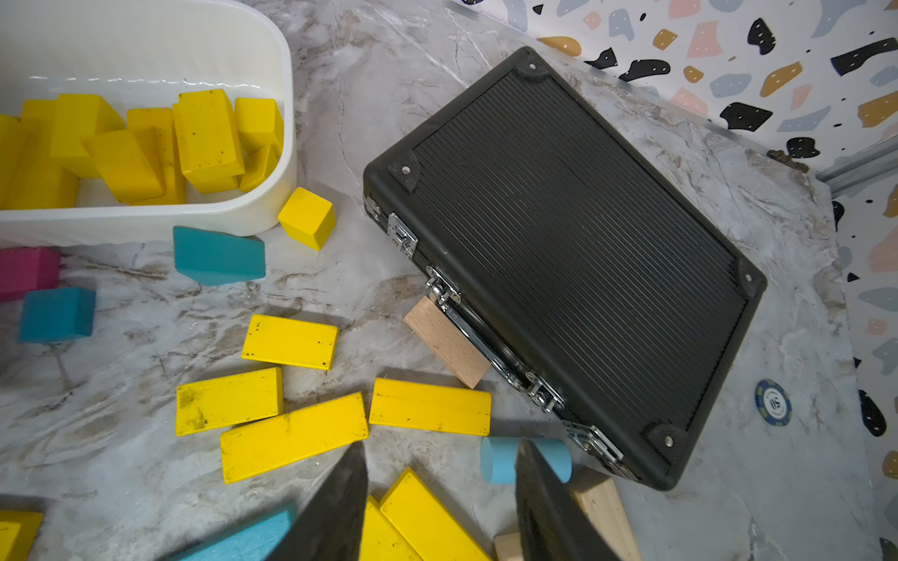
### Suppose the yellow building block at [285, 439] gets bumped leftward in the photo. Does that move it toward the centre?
no

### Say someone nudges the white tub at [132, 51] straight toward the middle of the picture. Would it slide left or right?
right

